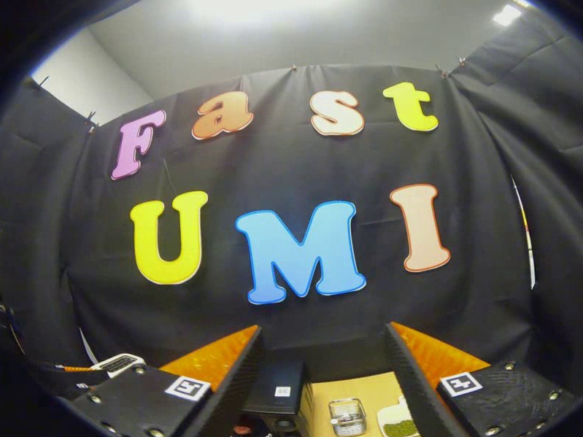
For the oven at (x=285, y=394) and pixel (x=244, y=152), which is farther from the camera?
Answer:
Pixel (x=244, y=152) is farther.
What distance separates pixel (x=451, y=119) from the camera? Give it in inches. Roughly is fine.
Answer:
Maybe 28 inches.
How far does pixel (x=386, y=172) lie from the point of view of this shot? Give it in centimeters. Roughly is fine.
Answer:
It's roughly 70 centimeters from the lens.
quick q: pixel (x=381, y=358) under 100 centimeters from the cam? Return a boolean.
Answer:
True
